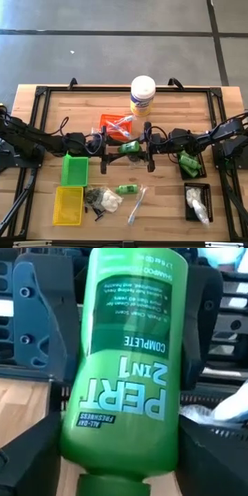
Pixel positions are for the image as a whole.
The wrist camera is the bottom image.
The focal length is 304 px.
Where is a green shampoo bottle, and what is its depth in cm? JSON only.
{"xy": [128, 369], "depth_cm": 9.6}
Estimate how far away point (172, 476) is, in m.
0.38
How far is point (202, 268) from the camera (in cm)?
15.5
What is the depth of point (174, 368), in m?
0.10
